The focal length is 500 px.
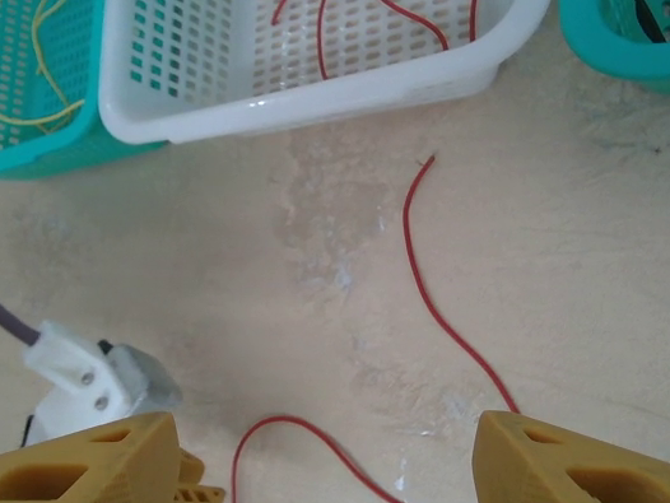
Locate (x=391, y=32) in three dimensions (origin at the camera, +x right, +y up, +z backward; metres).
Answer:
(0.038, 0.149, -0.342)

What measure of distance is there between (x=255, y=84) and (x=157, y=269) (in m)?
0.170

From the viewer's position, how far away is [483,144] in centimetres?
31.0

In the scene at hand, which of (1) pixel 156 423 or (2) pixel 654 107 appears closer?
(1) pixel 156 423

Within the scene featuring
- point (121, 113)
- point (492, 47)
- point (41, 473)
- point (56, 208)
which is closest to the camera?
point (41, 473)

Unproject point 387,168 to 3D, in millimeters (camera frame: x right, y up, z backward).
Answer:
(35, 55, -336)

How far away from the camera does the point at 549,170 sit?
0.956 ft

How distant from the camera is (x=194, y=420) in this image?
0.375 m

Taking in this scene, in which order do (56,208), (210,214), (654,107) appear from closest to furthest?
(654,107) → (210,214) → (56,208)

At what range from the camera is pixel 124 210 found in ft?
1.448

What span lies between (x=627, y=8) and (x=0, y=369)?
0.585m

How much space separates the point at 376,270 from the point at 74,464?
0.876 ft

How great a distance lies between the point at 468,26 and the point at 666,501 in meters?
0.311

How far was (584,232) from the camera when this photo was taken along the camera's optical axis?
10.97 inches

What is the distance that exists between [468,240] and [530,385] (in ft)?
0.294

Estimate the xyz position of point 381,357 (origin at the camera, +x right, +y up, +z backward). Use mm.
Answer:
(29, -67, -319)

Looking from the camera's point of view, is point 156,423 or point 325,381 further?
point 325,381

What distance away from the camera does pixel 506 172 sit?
11.88 inches

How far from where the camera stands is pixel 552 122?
0.295 meters

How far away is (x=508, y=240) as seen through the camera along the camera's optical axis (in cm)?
29.6

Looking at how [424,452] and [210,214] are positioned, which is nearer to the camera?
[424,452]

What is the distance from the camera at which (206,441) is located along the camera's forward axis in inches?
14.47
